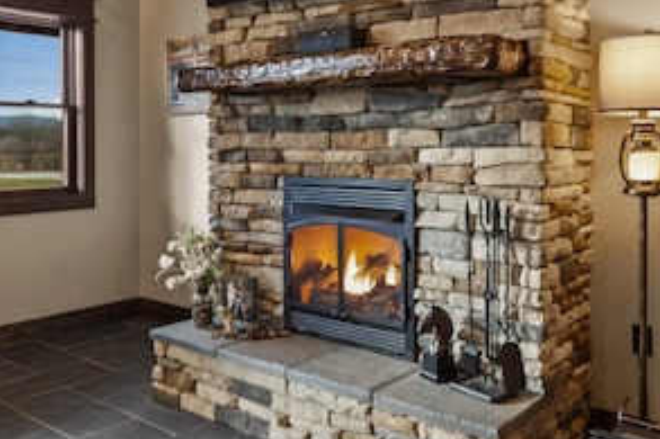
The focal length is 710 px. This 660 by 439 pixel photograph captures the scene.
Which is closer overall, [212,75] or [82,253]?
[212,75]

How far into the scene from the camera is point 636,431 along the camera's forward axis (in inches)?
96.2

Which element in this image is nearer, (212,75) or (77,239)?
(212,75)

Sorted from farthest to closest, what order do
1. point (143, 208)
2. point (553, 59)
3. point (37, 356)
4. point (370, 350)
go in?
1. point (143, 208)
2. point (37, 356)
3. point (370, 350)
4. point (553, 59)

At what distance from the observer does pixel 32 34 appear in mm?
4471

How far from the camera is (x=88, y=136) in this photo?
4627 mm

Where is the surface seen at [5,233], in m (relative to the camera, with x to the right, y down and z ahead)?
(-1.96, 0.07, 4.31)

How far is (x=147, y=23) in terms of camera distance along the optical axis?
15.7 ft

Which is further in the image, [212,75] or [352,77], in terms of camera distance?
[212,75]

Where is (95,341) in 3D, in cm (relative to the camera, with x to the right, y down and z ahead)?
(-143, 73, 443)

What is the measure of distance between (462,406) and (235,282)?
135 centimetres

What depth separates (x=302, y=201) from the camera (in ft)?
10.8

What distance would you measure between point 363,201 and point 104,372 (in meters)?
1.81

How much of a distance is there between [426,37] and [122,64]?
270 cm

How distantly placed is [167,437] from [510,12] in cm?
221

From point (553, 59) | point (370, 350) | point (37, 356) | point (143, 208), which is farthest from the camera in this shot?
point (143, 208)

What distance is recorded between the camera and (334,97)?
10.3 ft

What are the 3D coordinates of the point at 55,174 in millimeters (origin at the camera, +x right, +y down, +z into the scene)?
(-1812, -310, 4672)

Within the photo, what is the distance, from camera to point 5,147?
4.44 metres

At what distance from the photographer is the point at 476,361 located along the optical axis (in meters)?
2.70

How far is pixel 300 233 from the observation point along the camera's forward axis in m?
3.34

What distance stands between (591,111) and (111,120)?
318 cm

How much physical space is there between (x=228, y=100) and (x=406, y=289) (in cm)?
136
